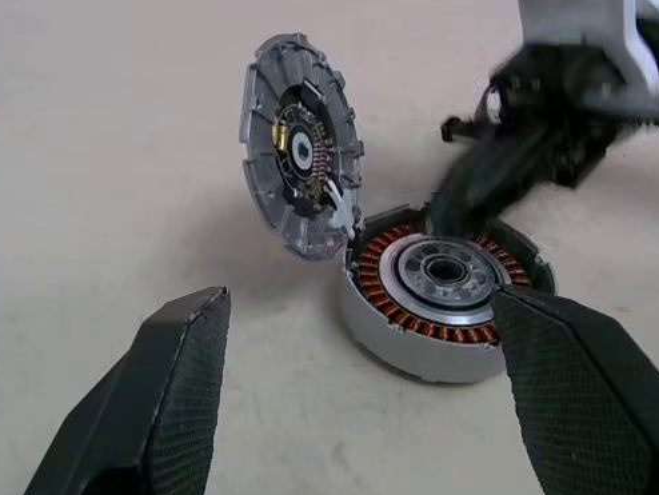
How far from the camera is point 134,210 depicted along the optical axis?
0.245 m

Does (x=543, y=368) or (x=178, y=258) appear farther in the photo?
(x=178, y=258)

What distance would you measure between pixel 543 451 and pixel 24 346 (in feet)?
0.581

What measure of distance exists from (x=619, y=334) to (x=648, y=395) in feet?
0.041

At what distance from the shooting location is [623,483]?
63mm

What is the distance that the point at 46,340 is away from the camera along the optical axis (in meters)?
0.187

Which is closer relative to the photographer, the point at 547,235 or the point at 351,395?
the point at 351,395

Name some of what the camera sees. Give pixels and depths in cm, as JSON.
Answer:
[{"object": "lid", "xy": [300, 148], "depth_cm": 18.1}]

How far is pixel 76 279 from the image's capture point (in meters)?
0.210

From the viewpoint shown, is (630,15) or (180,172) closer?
(630,15)

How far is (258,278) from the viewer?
219 mm

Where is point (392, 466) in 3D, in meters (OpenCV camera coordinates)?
(0.020, 0.069, 0.162)

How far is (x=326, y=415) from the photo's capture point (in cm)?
17.4

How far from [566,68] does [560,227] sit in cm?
8.5

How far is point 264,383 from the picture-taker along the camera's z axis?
0.598 ft

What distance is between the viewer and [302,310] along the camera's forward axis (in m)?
0.210

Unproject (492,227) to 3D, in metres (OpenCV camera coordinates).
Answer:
(0.066, -0.008, 0.215)
